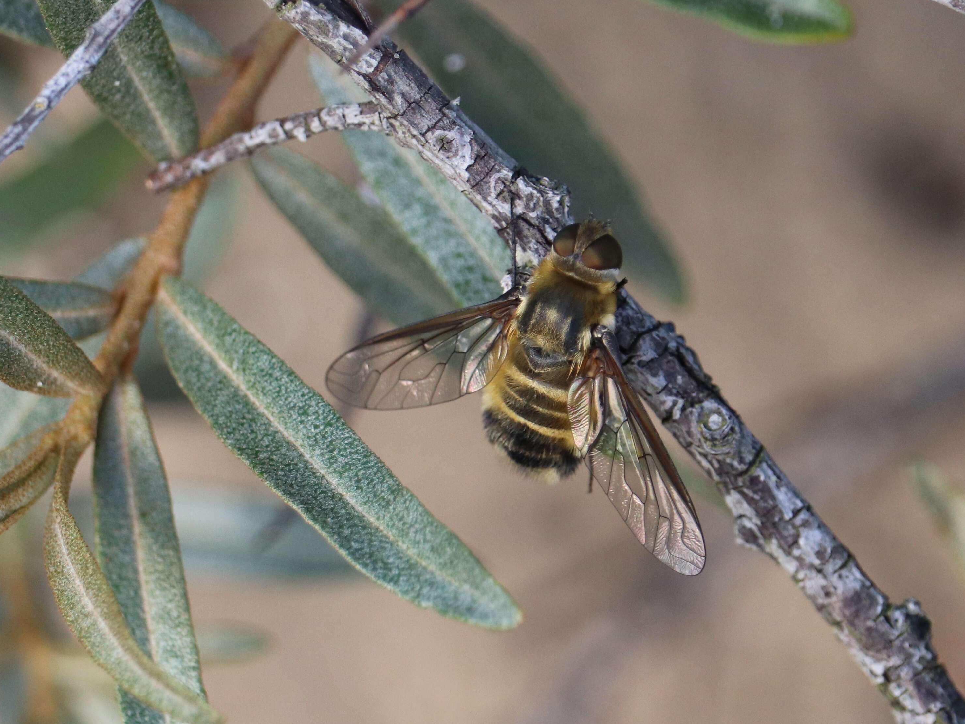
the pale green leaf underside seen at (319, 464) size along longest axis:
2 centimetres
the pale green leaf underside seen at (319, 464) depth value:
7 centimetres
